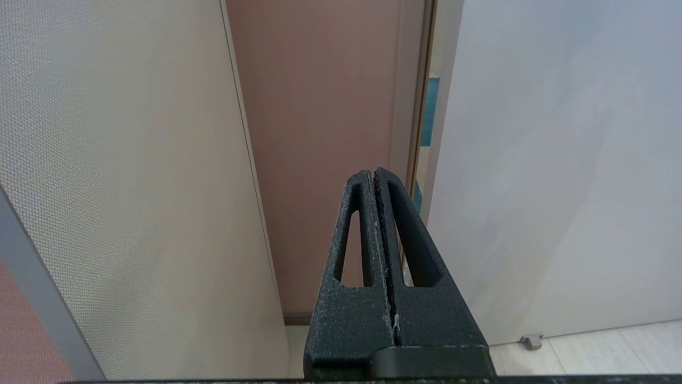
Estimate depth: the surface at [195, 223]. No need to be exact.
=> The picture puts the surface at [195, 223] at a depth of 359mm.
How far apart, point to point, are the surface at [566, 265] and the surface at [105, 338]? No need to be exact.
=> Measured in 3D, the distance from the surface at [566, 265] to the surface at [105, 338] is 725mm.
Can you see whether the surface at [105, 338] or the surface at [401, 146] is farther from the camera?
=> Between the surface at [105, 338] and the surface at [401, 146], the one lying at greater depth is the surface at [401, 146].
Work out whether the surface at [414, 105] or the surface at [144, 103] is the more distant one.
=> Between the surface at [144, 103] and the surface at [414, 105], the one that lies farther from the camera is the surface at [414, 105].
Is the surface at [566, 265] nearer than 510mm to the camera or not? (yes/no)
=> no
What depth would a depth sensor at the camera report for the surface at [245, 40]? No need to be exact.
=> The surface at [245, 40] appears at a camera distance of 523mm.
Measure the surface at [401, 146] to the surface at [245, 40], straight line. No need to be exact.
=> The straight-line distance between the surface at [401, 146] and the surface at [245, 40] is 312mm.
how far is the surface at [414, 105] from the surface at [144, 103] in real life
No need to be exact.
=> The distance from the surface at [144, 103] to the surface at [414, 105] is 420mm.
